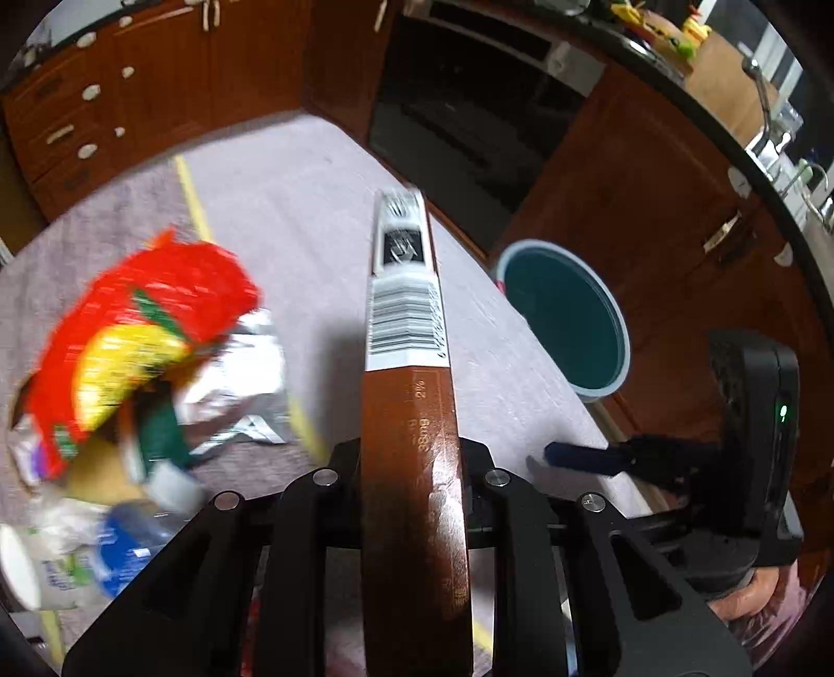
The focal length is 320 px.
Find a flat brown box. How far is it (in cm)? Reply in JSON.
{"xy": [409, 396], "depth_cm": 7.8}
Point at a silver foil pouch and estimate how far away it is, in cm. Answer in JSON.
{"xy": [245, 386], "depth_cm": 17.9}
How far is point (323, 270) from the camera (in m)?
0.241
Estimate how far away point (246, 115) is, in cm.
96.6
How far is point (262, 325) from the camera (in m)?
0.203
